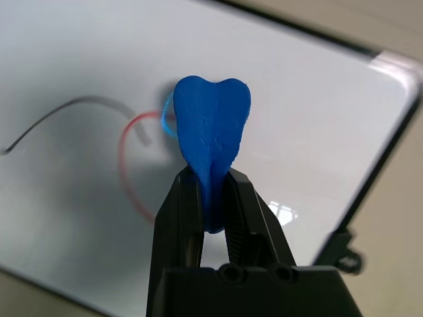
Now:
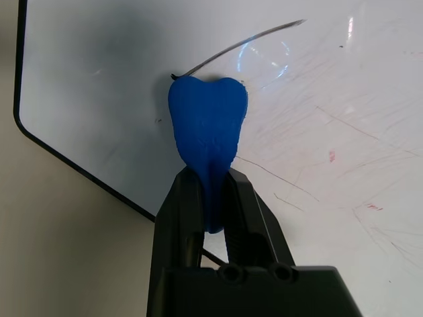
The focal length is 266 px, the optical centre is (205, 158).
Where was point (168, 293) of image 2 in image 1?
on the gripper
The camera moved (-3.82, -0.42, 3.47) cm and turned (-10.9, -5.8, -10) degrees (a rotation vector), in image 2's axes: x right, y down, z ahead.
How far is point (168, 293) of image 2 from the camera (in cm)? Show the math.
Match in image 1: it moves with the camera, so can't triangulate
Depth ~ 6.2 cm
